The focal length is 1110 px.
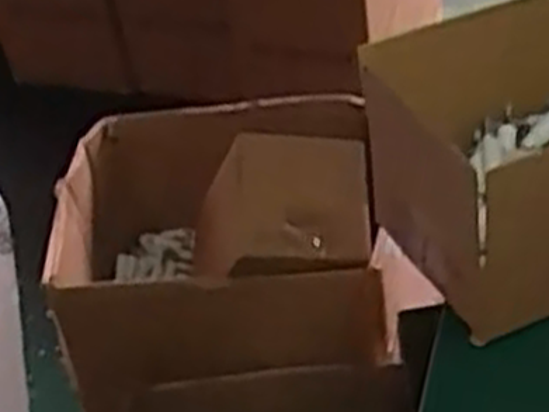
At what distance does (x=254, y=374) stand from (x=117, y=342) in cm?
16.2

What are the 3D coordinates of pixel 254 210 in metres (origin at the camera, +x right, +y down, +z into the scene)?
(-0.020, 0.005, 1.180)

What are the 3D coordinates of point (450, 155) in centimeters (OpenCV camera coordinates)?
(9.7, -2.8, 61.2)

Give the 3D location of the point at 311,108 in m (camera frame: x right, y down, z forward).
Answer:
(0.048, -0.125, 1.465)

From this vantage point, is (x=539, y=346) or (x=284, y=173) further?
(x=284, y=173)

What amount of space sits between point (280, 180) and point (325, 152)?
0.06 m

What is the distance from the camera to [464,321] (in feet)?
2.29

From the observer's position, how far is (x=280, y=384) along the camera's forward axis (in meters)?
1.28

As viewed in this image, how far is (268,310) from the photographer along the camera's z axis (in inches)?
48.69

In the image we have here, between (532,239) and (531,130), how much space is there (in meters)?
0.11

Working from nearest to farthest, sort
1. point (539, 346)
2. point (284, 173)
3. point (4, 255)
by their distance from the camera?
point (539, 346) → point (284, 173) → point (4, 255)

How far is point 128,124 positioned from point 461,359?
0.88 meters

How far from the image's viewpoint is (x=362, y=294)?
118.8 cm

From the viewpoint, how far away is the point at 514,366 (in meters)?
0.69

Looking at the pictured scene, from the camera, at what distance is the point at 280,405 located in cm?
127.5

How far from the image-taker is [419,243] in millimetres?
703

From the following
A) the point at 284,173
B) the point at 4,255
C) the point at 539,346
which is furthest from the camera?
the point at 4,255

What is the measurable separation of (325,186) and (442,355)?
486 millimetres

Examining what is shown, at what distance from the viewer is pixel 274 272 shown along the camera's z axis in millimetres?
1196

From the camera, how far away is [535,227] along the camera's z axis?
0.66m

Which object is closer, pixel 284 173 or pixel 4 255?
pixel 284 173

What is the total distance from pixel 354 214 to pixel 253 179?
0.373 ft
